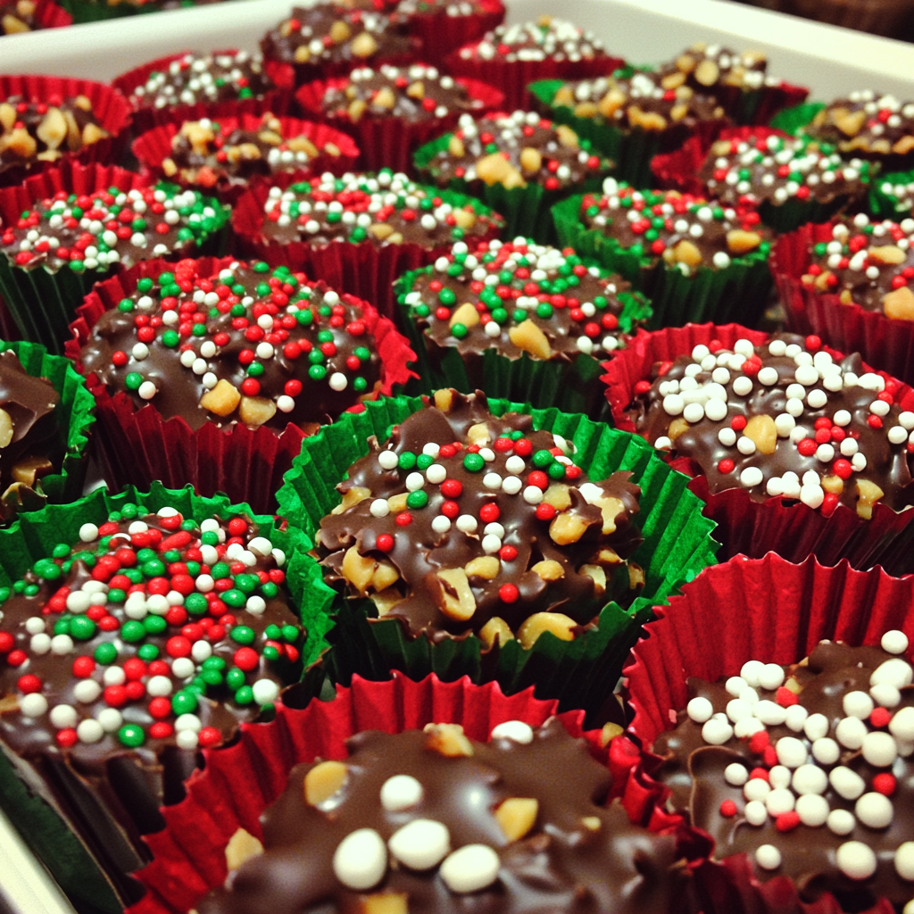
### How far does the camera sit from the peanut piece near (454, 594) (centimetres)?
12.9 cm

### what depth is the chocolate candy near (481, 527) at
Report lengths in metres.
0.135 m

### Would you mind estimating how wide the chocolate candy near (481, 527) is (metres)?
0.033 m

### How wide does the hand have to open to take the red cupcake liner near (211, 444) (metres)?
0.038 m

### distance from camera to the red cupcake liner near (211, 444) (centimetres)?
15.1 cm

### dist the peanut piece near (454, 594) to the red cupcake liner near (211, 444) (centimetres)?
3.9 cm

